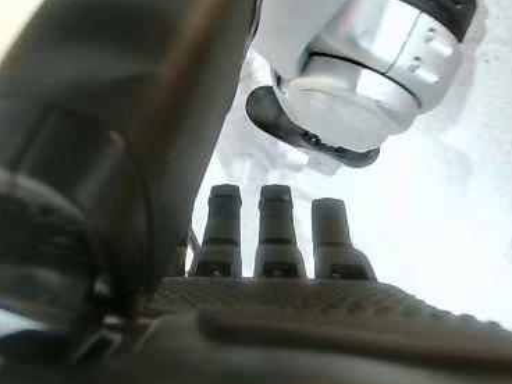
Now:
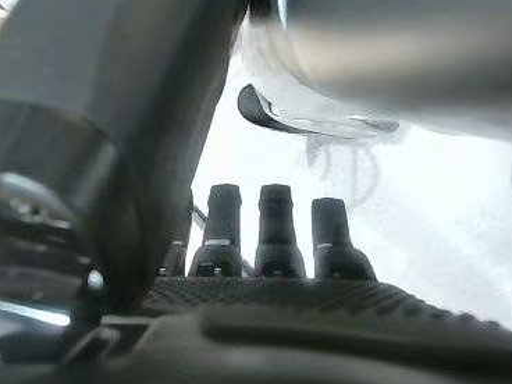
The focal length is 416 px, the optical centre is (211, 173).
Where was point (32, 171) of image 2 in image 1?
moved
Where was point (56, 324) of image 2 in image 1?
moved
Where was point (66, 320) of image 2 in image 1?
moved
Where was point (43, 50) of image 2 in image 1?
moved
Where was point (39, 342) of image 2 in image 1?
moved
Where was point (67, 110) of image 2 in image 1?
moved
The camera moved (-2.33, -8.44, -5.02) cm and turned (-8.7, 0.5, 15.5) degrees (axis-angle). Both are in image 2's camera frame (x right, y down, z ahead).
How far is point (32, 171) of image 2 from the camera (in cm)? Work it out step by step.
Same point in image 1: it moved, so can't triangulate
Depth ≈ 4.4 cm
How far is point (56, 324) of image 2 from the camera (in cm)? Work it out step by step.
Same point in image 1: it moved, so can't triangulate
Depth ≈ 4.8 cm
